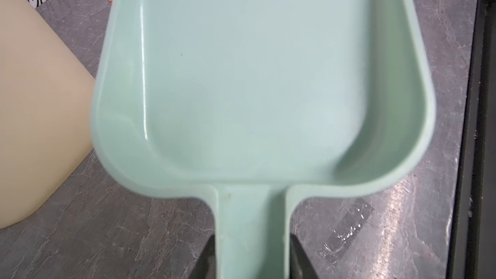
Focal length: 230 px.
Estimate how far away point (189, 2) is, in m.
0.130
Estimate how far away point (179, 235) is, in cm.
23.5
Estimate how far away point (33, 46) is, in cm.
19.1
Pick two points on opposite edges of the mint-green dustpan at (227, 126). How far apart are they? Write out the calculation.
Real size ≈ 13.0 cm
Edge pixels: (92, 136), (435, 113)
Size in pixels = sqrt((435 - 92)^2 + (136 - 113)^2) = 344 px
